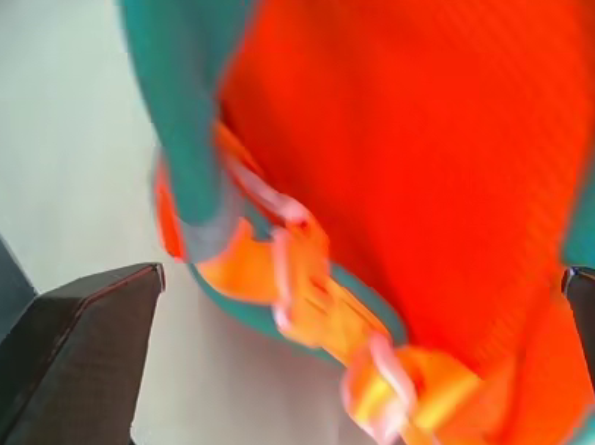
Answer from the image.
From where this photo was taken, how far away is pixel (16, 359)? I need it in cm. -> 6.7
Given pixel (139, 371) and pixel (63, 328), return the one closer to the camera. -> pixel (63, 328)
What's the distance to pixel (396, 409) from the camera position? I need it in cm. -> 14.0
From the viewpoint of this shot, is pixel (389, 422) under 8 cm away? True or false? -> False
